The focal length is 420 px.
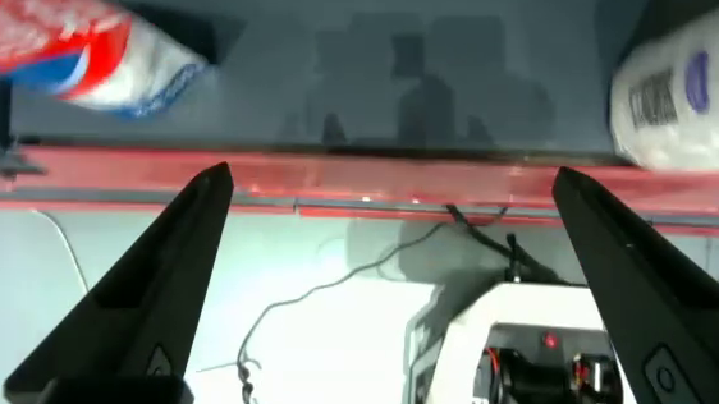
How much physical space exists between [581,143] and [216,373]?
1.240 m

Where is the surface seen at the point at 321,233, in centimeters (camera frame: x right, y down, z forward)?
(-10.1, 8.5, 115.3)

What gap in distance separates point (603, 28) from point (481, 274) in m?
0.965

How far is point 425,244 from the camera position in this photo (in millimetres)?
1135

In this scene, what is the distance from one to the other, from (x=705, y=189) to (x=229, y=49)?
29.9 centimetres

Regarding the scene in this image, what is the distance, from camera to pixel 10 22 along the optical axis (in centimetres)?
16.0

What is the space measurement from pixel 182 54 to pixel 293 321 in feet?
3.521

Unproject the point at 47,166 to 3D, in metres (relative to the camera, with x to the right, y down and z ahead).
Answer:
(-0.209, -0.024, 0.284)

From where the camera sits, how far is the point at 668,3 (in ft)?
0.784

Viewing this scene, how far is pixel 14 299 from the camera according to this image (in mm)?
1199

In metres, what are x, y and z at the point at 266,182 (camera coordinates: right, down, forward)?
(-0.060, -0.013, 0.275)

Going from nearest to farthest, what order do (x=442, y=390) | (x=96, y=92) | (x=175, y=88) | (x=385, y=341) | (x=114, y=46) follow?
(x=114, y=46)
(x=96, y=92)
(x=175, y=88)
(x=442, y=390)
(x=385, y=341)

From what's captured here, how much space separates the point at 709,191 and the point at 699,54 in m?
0.125

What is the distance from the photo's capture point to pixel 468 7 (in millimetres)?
248

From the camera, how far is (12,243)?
1.173m

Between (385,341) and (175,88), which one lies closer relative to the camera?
(175,88)

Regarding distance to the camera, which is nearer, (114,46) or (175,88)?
(114,46)

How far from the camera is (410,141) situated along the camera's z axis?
24.8 centimetres

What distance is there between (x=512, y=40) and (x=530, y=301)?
77.0 centimetres

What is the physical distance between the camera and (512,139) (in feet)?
0.797

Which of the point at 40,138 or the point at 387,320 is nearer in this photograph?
the point at 40,138

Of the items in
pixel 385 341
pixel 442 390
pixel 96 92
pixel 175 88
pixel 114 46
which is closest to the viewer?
pixel 114 46

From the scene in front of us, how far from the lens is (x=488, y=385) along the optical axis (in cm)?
96.8
